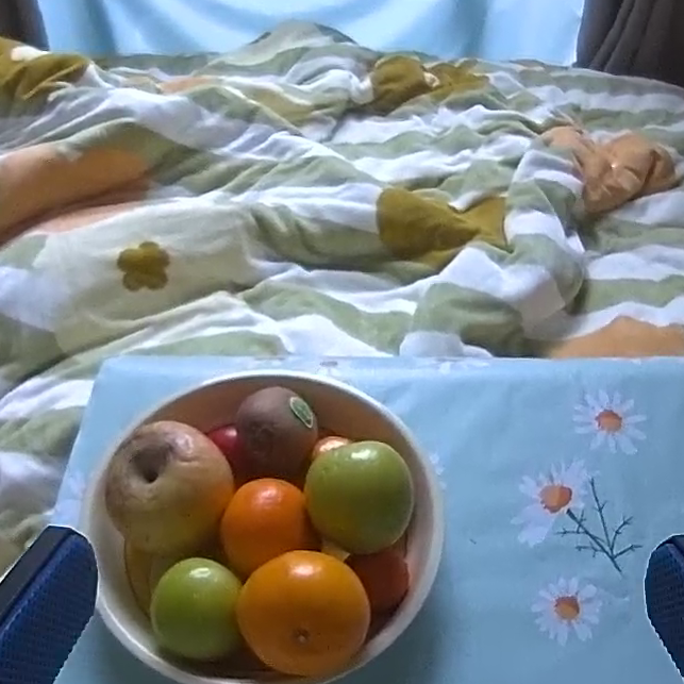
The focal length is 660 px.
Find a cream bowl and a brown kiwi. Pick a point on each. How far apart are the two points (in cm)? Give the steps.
Cream bowl: at (424, 549), depth: about 33.1 cm
Brown kiwi: at (276, 427), depth: about 35.2 cm
Difference in the image plane: about 10.1 cm
Depth difference = 35.2 - 33.1 = 2.1 cm
Distance = sqrt(difference in the image plane^2 + depth difference^2) = sqrt(10.1^2 + 2.1^2) = 10.3 cm
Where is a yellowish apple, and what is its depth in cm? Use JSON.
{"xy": [167, 485], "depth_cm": 31.2}
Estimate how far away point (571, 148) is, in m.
0.923
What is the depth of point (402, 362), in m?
0.471
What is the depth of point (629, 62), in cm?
135.3
